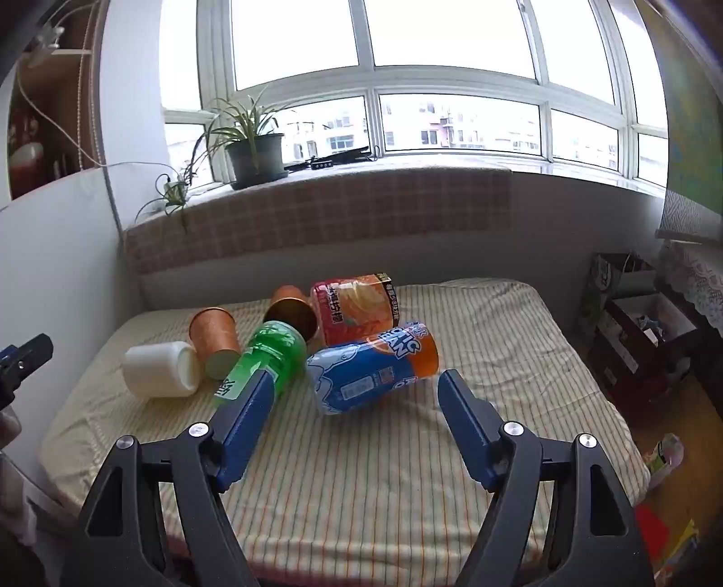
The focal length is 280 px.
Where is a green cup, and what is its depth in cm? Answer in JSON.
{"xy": [277, 347], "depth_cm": 28.8}
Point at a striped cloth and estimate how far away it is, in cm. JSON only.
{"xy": [370, 494], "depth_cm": 18.9}
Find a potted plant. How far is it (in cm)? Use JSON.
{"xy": [252, 145], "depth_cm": 51.4}
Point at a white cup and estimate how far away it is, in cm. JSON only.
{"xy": [166, 370], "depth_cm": 26.4}
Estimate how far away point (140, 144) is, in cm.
54.3
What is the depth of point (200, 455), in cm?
5.9
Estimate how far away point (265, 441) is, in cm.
24.3
